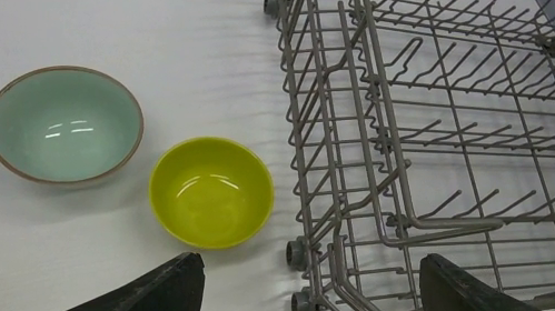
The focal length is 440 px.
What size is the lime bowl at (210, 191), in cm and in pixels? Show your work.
True span ≈ 11.3 cm
Edges: (149, 193), (274, 193)
Span in the image = 274 - 149 = 125 px
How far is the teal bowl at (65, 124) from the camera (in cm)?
40.2
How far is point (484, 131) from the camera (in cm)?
58.1
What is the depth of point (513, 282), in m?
0.51
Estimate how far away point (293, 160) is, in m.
0.48
